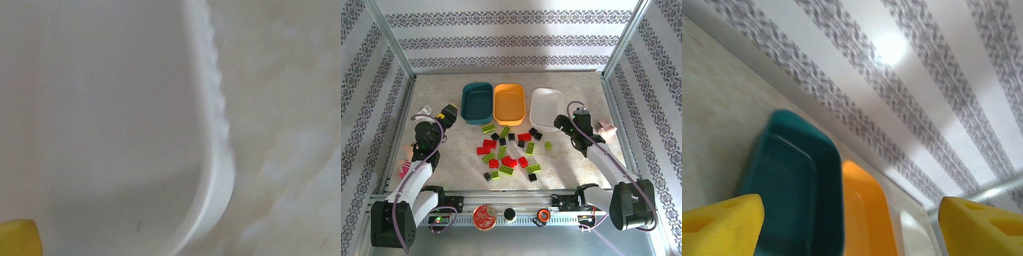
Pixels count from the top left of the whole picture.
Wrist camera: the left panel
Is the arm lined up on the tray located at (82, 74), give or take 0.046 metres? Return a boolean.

False

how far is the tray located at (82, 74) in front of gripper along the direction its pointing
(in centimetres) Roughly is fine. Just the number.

19

